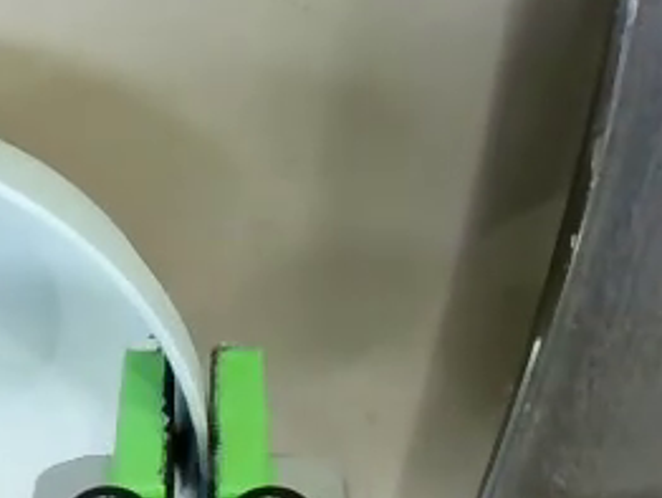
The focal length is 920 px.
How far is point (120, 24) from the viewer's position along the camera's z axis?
15.6 centimetres

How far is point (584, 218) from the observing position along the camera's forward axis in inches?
6.72

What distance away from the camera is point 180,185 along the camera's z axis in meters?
0.171

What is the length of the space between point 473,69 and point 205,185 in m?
0.055

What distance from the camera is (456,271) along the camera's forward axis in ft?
0.612

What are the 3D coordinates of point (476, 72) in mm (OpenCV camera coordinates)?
(28, -32, 167)

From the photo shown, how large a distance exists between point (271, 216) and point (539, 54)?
60 millimetres

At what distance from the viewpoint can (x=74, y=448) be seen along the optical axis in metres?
0.177

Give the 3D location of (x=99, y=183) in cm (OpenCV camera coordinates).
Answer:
(-4.4, -1.2, 16.9)

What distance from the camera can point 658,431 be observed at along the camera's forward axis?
20.9 cm

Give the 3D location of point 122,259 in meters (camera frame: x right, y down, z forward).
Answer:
(-0.030, 0.002, 0.128)

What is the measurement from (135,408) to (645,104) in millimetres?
110

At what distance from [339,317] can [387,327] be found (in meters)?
0.011

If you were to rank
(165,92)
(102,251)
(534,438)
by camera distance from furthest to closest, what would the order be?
(534,438) → (165,92) → (102,251)

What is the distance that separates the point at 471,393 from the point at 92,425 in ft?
0.270

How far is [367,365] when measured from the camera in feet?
0.639

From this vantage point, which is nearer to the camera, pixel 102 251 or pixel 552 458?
pixel 102 251

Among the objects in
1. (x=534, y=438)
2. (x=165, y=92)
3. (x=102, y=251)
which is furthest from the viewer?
(x=534, y=438)

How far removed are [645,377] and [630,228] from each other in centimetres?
3.9

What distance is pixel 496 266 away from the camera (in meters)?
0.187

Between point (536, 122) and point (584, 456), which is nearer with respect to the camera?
point (536, 122)

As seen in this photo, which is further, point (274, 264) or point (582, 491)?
point (582, 491)

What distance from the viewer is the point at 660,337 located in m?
0.196
